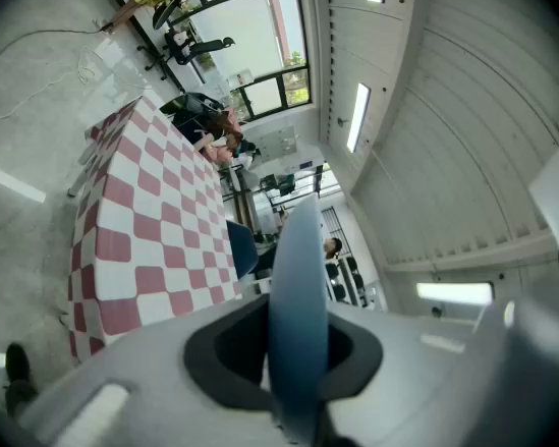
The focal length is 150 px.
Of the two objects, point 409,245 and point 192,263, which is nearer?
point 192,263

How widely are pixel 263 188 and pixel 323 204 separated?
11.010 feet

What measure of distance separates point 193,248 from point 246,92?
3817mm

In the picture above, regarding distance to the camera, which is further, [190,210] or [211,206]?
[211,206]

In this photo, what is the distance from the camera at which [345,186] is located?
382.7 cm

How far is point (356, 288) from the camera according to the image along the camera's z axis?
2.779 meters

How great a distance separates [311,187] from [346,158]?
3070 mm

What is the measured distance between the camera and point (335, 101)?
290.9 cm

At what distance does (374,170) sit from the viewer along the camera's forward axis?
2642 mm

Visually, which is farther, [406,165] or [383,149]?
[383,149]

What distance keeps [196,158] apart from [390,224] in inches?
130.60

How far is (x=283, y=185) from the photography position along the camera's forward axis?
5495 millimetres

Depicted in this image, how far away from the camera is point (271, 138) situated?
339.7cm

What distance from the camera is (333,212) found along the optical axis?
7100 millimetres

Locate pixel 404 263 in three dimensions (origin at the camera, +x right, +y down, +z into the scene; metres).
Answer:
(2.301, 0.733, 2.354)

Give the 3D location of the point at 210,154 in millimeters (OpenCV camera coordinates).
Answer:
(-928, -937, 1846)

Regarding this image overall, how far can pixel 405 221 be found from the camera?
2.220m

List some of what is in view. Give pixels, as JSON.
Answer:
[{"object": "plate", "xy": [298, 308]}]
